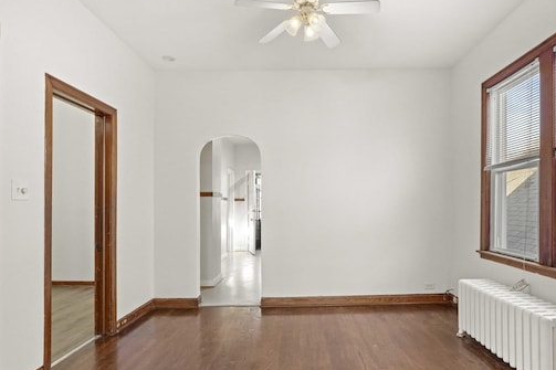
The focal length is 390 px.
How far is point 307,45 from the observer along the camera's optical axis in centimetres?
393

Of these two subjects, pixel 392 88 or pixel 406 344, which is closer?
pixel 406 344

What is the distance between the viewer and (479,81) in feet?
12.8

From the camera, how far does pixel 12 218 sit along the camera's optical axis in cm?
245

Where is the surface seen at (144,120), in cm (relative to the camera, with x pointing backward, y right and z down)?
(-446, -149, -71)

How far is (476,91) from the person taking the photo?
3.94 m

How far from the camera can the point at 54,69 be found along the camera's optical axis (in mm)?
2897

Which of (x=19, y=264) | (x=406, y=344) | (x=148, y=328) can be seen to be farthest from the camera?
(x=148, y=328)

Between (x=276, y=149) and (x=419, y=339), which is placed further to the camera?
(x=276, y=149)

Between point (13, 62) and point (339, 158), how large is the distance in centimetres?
317

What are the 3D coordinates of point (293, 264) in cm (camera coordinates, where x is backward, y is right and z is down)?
(-454, 19, 94)

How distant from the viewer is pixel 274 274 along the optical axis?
4528 millimetres

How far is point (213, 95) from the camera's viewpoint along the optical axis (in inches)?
185

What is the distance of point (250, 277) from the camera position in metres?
6.33

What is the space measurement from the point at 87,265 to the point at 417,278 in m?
4.51

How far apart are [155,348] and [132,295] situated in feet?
3.18

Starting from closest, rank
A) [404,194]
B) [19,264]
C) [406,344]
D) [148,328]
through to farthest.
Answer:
[19,264], [406,344], [148,328], [404,194]

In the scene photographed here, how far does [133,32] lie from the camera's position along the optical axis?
3.76 m

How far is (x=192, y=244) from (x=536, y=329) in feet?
11.6

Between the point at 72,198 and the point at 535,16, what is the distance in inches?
230

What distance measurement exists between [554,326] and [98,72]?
391 cm

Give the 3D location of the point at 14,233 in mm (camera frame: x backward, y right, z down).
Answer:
(-2456, -1603, 302)
